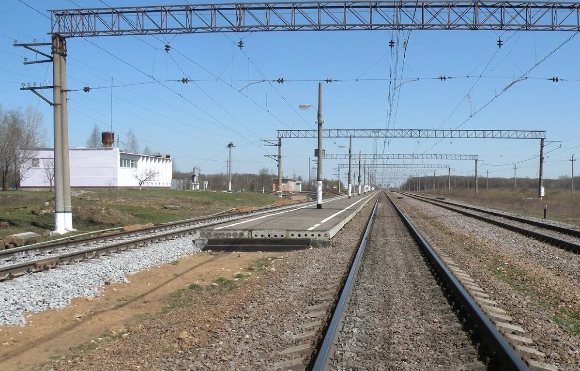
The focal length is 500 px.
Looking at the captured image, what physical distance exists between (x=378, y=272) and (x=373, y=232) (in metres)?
10.5

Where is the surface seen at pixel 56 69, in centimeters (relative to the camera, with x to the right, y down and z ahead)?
(-1000, -494, 2123)

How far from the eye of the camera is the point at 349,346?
576cm

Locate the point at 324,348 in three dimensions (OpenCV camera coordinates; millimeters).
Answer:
(379, 1787, 5426)

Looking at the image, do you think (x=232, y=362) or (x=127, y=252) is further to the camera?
(x=127, y=252)

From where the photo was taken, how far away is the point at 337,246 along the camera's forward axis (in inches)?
645

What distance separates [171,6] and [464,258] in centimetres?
1565

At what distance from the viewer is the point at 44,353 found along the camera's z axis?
6215mm

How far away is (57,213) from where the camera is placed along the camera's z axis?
67.2 ft

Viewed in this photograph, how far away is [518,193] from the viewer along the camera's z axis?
249 ft

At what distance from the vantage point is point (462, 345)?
19.4 feet

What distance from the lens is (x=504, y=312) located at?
7.43m

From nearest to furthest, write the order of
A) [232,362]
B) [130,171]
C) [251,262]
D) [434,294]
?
[232,362] < [434,294] < [251,262] < [130,171]

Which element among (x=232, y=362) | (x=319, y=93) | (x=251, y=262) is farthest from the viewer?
(x=319, y=93)

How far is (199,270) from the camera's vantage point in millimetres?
12516

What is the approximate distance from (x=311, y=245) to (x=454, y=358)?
11327mm

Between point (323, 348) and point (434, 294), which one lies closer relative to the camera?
point (323, 348)

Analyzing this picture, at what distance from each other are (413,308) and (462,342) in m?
1.73

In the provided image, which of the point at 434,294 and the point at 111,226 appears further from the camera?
the point at 111,226

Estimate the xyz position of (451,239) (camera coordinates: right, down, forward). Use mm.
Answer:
(6229, 2101, 19141)

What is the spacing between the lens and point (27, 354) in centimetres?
614

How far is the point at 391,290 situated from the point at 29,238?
14.2 m

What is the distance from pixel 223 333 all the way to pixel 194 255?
943cm
